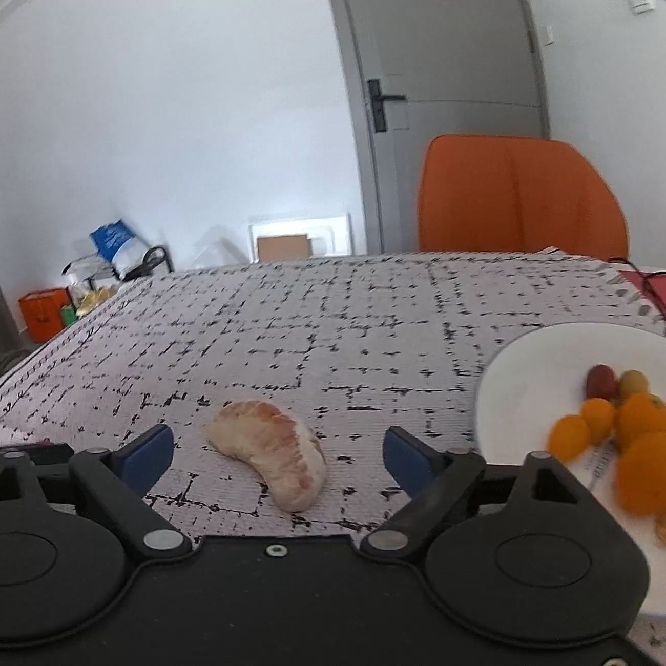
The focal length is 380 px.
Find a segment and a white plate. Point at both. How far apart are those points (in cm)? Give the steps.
Segment: at (271, 451), depth: about 19.7 cm
White plate: at (537, 358), depth: about 19.3 cm
Difference across the image: about 16.7 cm
Depth difference = 19.7 - 19.3 = 0.4 cm
Total distance = sqrt(difference across the image^2 + depth difference^2) = sqrt(16.7^2 + 0.4^2) = 16.7 cm
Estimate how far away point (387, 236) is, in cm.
159.5
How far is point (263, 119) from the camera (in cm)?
147.3
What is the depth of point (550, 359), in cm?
19.2
